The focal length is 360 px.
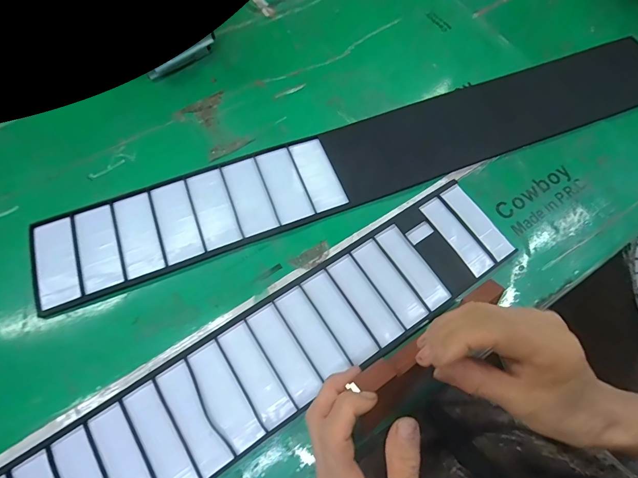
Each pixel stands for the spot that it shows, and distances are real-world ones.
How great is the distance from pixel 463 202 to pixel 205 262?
26.4cm

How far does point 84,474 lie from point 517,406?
311 mm

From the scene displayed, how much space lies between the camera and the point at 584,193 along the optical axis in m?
0.369

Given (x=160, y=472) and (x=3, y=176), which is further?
(x=3, y=176)

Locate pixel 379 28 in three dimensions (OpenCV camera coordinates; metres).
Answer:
(0.082, -0.280, 0.475)

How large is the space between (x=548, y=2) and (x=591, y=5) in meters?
0.061

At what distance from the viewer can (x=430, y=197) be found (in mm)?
368

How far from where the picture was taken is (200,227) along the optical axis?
0.360m

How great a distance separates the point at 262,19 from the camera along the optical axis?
48.7 centimetres

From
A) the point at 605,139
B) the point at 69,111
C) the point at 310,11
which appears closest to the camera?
the point at 605,139

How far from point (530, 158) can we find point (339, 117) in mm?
218

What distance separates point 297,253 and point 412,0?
407mm

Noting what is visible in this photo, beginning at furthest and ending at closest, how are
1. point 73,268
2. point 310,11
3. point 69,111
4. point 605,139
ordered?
1. point 310,11
2. point 69,111
3. point 605,139
4. point 73,268

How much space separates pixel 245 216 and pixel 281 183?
0.051m

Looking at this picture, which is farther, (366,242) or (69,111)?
(69,111)

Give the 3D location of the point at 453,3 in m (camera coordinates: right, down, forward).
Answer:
(0.188, -0.327, 0.490)

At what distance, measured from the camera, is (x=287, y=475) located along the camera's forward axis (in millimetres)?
280

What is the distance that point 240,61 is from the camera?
45.2 cm

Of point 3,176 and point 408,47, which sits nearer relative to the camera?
point 3,176

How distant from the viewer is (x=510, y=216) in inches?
14.22

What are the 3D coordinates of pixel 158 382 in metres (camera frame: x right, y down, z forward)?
(-0.131, 0.119, 0.306)

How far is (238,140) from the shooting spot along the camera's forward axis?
40.5 centimetres

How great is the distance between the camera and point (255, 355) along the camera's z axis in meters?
0.311
